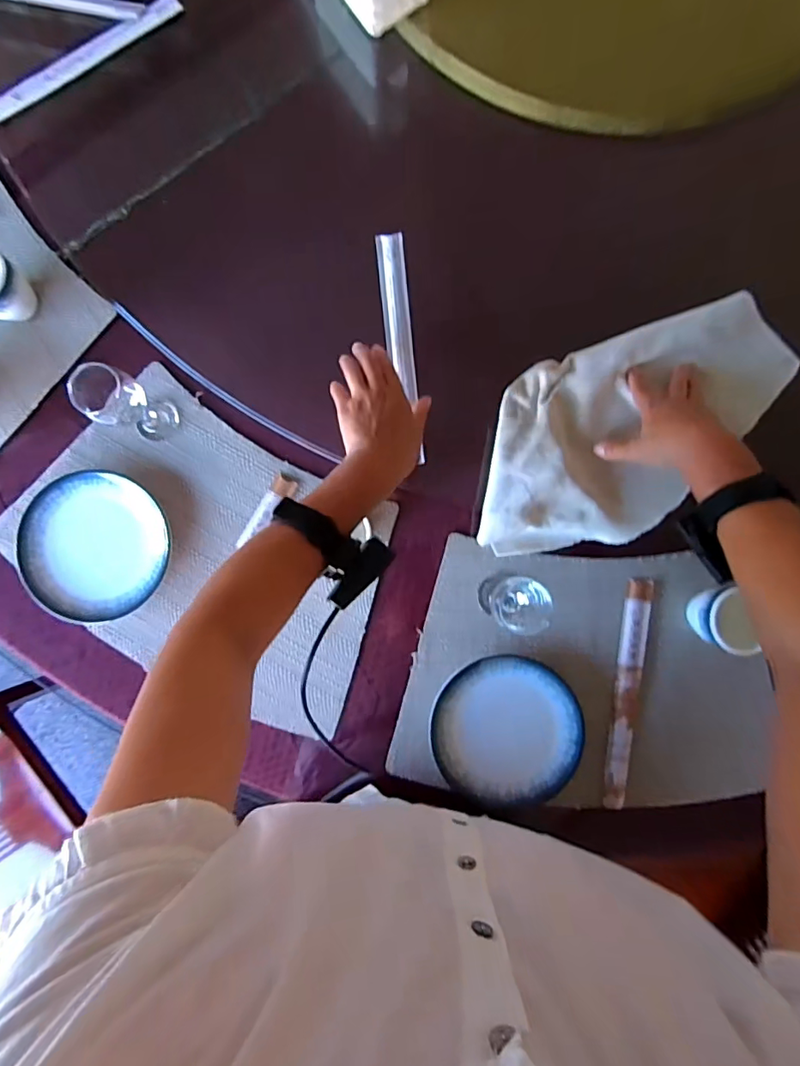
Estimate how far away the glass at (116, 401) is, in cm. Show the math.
Edge pixels: (73, 371), (170, 435)
Actual size: about 12.8 cm
Size in the image = sqrt((170 - 73)^2 + (435 - 371)^2) = 116 px
Focal length: about 520 px
Distance = focal length * actual size / size in the image = 520 * 12.8 / 116 = 57.4 cm
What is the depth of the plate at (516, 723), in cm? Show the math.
Edge pixels: (429, 732), (585, 732)
Actual size: about 18.5 cm
Size in the image = 585 - 429 = 156 px
Distance = focal length * actual size / size in the image = 520 * 18.5 / 156 = 61.7 cm
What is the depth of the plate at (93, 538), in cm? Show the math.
Edge pixels: (15, 547), (171, 547)
Actual size: about 18.6 cm
Size in the image = 171 - 15 = 156 px
Distance = focal length * actual size / size in the image = 520 * 18.6 / 156 = 62.0 cm
